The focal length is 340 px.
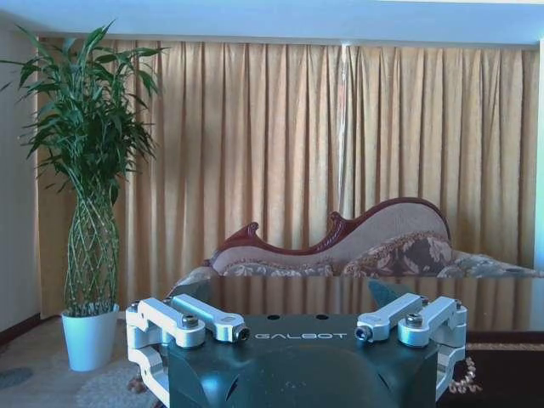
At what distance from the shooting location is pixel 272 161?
2.806 metres

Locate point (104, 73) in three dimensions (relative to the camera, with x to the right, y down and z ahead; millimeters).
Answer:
(-1090, -874, 2145)

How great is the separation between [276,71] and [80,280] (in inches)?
83.81

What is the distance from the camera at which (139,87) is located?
108.32 inches

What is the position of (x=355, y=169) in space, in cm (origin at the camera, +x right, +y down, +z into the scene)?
(69.7, -33.3, 284.4)

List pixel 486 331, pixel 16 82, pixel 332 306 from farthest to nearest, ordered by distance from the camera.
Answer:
pixel 16 82 → pixel 332 306 → pixel 486 331

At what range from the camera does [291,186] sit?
2825 mm

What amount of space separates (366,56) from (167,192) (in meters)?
2.042

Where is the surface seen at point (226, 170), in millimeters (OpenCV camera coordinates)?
(-395, -322, 2814)

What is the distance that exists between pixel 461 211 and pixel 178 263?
8.168 feet

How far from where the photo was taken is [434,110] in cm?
286.1

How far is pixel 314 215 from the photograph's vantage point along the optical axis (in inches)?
111.44

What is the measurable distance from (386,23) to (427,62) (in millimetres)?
805

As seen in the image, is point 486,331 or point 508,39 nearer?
point 486,331

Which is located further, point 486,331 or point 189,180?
point 189,180

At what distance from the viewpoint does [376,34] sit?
8.038 feet

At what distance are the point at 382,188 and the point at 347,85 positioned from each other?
3.028ft

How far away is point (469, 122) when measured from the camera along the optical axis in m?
2.876

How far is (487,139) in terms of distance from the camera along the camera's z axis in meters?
2.894

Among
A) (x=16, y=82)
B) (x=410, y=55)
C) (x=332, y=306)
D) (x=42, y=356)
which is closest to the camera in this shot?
(x=332, y=306)

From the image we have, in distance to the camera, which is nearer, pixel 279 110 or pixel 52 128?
pixel 52 128

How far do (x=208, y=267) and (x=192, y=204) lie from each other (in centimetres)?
76.6

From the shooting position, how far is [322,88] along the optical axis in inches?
109.90
